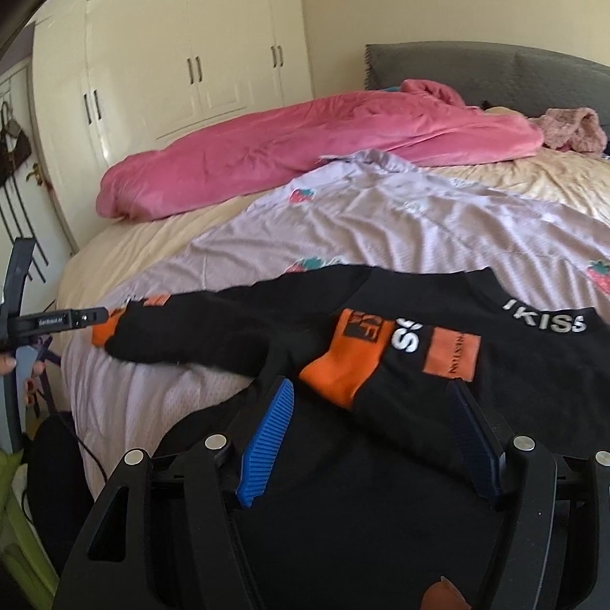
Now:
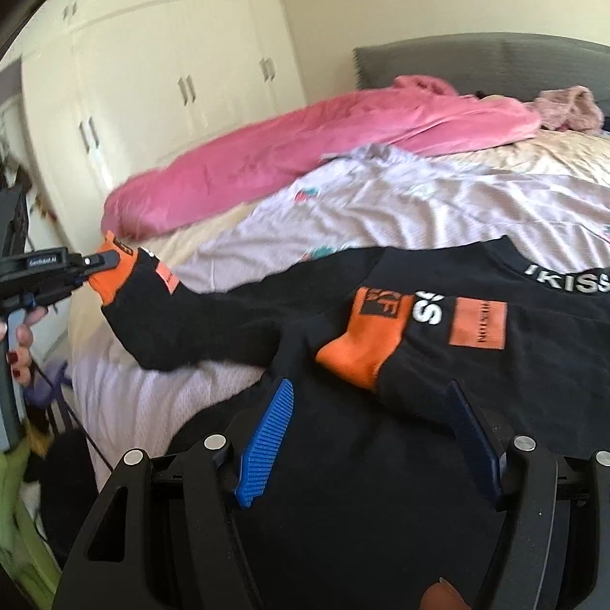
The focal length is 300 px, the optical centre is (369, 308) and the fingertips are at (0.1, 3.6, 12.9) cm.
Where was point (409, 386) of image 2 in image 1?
[381, 408]
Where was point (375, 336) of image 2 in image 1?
[355, 358]
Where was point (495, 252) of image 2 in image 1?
[477, 284]
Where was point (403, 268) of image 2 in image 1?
[387, 291]
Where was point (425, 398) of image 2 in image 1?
[394, 421]
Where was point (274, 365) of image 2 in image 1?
[261, 376]
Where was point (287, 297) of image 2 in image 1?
[275, 308]
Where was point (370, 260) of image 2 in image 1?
[356, 279]
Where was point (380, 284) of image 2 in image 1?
[364, 307]
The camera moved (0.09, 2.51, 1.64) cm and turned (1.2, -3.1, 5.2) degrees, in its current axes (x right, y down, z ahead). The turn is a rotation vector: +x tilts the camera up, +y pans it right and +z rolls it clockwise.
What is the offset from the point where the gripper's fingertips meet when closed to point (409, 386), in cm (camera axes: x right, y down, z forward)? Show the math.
Same point in image 1: (381, 408)
Lens distortion: too large to triangulate
Depth ≈ 17.8 cm
Right of the camera = (x - centre x) × depth / focal length = (409 - 369) × 17.8 / 300 = 2.4 cm
Down from the camera = (y - centre y) × depth / focal length = (386 - 308) × 17.8 / 300 = 4.6 cm
Offset = (right, down, depth) - fingertips = (2.4, 4.6, 17.8) - (0.1, 3.6, 12.9) = (2.3, 1.0, 4.9) cm
Would closing now pinch that exact spot? no
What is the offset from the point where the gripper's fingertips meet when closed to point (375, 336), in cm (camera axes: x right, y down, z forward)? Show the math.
Same point in image 1: (355, 358)
Lens distortion: small
Without the rotation = (355, 358) rotated by (-1.2, 3.1, -5.2) degrees = (376, 365)
Parallax in y = 365 - 336 = 29 px
Pixels from centre = 365 - 308 = 57 px
Depth = (focal length × move down - pixels from centre × move ahead) / parallax = (300 × 2.51 - 57 × 1.64) / 29 = (753 - 93.48) / 29 = 659.52 / 29 = 22.7 cm
Right of the camera = (x - centre x) × depth / focal length = (375 - 369) × 22.7 / 300 = 0.5 cm
Down from the camera = (y - centre y) × depth / focal length = (336 - 308) × 22.7 / 300 = 2.1 cm
Offset = (right, down, depth) - fingertips = (0.5, 2.1, 22.7) - (0.1, 3.6, 12.9) = (0.4, -1.5, 9.8) cm
Would closing now pinch that exact spot? no
